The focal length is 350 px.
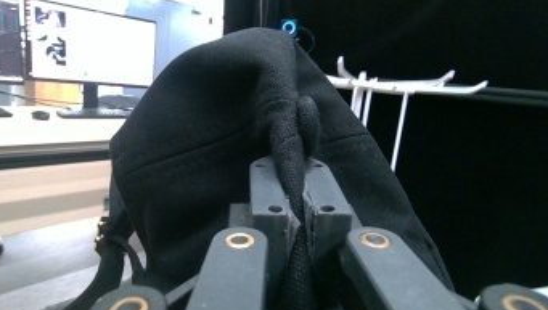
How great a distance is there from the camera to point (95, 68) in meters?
1.661

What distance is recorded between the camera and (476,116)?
1.122 m

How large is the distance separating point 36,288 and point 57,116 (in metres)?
0.747

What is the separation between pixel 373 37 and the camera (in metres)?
1.307

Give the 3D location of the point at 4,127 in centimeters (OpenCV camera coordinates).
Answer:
(-97.5, -9.9, 118.8)

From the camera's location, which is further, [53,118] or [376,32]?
[53,118]

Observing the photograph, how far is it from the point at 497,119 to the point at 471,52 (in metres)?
0.220

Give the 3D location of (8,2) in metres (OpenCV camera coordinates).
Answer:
(-1.167, -0.673, 1.464)

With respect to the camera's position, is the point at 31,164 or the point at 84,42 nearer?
the point at 31,164

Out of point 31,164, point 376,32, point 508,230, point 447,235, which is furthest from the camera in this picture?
point 376,32

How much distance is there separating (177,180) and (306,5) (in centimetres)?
147.5

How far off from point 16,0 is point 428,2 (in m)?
1.652

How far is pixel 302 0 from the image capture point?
1474 mm

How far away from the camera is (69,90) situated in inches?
70.32

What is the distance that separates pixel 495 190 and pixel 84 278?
5.478ft

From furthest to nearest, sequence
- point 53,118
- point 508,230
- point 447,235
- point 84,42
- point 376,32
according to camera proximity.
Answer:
point 84,42 → point 53,118 → point 376,32 → point 447,235 → point 508,230

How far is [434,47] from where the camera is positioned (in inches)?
46.47

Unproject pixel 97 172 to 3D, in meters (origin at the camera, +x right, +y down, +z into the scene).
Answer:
(-0.767, 0.077, 1.456)

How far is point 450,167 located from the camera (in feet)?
3.864

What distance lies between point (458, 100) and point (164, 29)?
4507 mm

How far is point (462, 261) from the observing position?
1.176 meters

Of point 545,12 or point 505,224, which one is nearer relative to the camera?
point 545,12

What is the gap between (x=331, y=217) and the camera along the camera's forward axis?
0.267 ft
